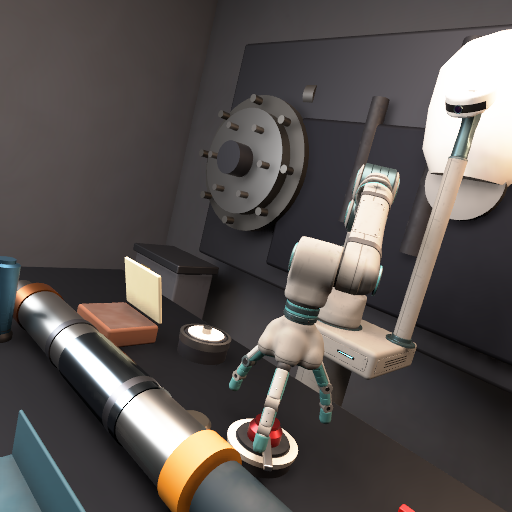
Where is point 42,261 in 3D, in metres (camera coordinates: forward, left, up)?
(2.584, 1.310, -0.034)

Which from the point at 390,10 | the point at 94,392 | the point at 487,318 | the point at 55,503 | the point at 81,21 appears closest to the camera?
the point at 55,503

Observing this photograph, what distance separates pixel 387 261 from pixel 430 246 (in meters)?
0.422

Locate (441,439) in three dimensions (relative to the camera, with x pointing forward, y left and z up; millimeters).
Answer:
(1773, -781, -773)

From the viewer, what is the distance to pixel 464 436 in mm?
1713

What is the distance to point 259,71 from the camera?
2230mm

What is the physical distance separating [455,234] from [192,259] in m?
1.495

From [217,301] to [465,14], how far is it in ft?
6.570

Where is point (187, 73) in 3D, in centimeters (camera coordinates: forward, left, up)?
(290.9, 47.3, 126.1)

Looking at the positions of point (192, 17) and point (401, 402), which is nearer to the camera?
point (401, 402)

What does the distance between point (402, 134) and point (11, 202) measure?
2.088 m

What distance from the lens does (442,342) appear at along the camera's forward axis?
153.1cm

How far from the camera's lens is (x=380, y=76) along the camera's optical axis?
175.2 cm

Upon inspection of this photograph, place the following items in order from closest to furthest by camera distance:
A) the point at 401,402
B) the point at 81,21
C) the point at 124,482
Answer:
1. the point at 124,482
2. the point at 401,402
3. the point at 81,21

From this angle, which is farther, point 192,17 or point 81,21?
point 192,17

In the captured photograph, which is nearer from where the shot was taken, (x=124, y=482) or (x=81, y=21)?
(x=124, y=482)

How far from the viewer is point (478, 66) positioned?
1.280 m

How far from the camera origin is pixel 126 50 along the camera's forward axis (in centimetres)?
257.6

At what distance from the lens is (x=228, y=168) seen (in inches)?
79.13

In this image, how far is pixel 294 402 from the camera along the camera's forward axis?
96.9cm

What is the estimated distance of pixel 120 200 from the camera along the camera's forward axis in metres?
2.830

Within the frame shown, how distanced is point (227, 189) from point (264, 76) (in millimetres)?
634

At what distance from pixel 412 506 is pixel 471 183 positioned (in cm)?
107.4
